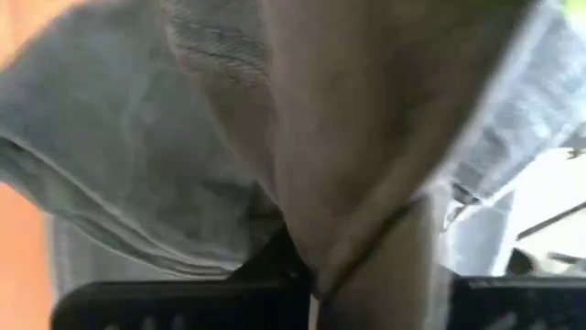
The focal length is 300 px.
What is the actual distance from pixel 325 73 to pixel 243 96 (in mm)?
37

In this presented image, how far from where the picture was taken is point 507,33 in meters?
0.079

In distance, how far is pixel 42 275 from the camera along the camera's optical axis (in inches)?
4.61

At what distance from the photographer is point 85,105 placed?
4.28 inches

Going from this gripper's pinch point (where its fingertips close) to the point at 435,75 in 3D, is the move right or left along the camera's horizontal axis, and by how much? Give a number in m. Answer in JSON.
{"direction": "right", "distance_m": 0.028}

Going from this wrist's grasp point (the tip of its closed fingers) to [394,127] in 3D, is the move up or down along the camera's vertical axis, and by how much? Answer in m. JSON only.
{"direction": "up", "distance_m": 0.029}

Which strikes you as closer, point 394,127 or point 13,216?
point 394,127

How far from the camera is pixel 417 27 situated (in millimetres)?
81

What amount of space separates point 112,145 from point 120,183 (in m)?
0.015

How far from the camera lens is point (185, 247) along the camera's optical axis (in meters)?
0.122

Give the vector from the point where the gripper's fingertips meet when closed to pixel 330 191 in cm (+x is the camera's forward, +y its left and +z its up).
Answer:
(-2.6, 0.1, 1.2)

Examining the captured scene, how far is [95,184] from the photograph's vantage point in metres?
0.112

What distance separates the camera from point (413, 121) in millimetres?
81

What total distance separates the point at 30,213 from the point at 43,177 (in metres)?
0.018

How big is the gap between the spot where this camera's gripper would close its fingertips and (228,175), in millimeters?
42

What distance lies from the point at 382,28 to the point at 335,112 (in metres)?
0.027

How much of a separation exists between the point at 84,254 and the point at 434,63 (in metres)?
0.148

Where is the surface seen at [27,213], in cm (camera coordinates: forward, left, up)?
(11.3, 10.3, -1.8)

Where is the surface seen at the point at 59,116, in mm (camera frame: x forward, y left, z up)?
(106, 85, 18)

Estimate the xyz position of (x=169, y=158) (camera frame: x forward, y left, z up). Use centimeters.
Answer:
(11.9, 5.0, 0.3)

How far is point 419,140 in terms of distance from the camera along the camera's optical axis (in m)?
0.079

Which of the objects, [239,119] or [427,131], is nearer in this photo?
[427,131]

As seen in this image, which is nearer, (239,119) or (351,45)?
(351,45)

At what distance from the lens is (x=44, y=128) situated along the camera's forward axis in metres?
0.104

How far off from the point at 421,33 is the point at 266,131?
0.058 m
